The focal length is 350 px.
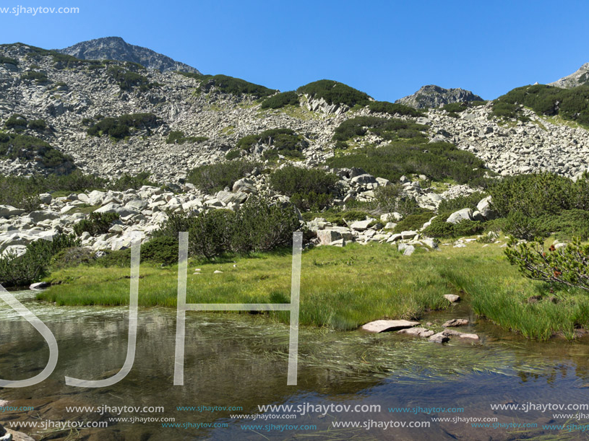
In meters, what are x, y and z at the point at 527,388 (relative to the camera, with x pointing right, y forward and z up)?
(2.90, 4.31, -2.09)

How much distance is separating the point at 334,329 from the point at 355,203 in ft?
84.7

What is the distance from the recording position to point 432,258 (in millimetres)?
16442

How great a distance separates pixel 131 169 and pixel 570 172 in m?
57.7

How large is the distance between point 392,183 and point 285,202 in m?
13.3

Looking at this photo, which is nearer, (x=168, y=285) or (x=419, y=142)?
(x=168, y=285)

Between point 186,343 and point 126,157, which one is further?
point 126,157

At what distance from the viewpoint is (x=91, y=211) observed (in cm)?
2982

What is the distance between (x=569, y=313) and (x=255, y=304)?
7.32 metres

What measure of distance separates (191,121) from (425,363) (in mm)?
77752

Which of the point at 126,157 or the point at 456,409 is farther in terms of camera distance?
the point at 126,157

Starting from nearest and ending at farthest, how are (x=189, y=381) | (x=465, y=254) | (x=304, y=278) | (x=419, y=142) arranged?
(x=189, y=381)
(x=304, y=278)
(x=465, y=254)
(x=419, y=142)

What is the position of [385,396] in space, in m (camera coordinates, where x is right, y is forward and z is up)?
(1.13, 4.33, -2.18)

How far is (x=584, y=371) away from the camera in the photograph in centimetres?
472

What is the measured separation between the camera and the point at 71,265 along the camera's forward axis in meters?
19.8

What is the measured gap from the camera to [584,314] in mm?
6564

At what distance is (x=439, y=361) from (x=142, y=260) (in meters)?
17.7

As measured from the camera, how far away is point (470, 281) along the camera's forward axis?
423 inches

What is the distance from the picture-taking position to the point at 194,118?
7722cm

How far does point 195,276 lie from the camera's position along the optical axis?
15177 millimetres

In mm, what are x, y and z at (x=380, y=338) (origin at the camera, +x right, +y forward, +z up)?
(1694, 6895, -2329)

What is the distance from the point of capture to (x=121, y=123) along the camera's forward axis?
72174mm

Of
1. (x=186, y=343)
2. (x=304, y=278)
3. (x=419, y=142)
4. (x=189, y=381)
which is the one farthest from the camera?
(x=419, y=142)
